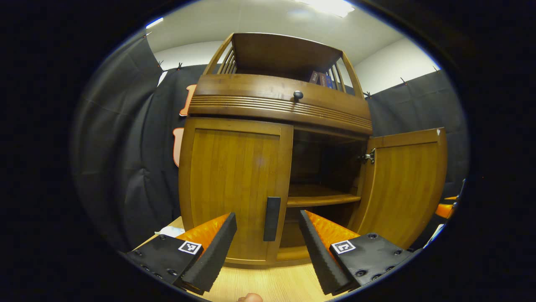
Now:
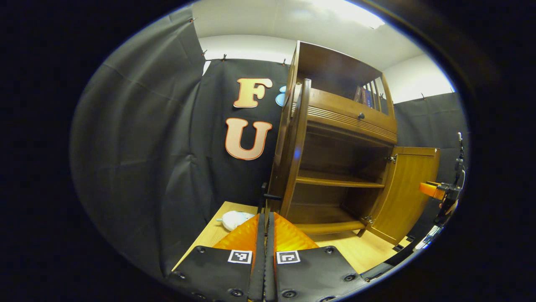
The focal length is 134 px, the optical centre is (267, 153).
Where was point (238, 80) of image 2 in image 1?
[187, 87]
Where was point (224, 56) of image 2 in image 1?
[179, 65]
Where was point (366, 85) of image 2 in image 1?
[327, 72]
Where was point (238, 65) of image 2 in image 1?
[191, 72]
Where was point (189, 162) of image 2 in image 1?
[142, 176]
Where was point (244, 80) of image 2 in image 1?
[192, 87]
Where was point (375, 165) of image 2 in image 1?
[348, 168]
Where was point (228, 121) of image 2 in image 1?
[174, 131]
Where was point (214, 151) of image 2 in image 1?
[166, 164]
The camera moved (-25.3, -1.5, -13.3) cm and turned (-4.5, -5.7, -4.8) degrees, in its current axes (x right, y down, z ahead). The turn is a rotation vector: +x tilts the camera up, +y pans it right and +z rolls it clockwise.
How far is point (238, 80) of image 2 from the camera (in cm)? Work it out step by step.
In image 1: (187, 87)
Lens distortion: too large to triangulate
Depth ≈ 93.7 cm
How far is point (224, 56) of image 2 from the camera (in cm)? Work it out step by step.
In image 1: (179, 65)
Lens distortion: too large to triangulate
Depth ≈ 92.9 cm
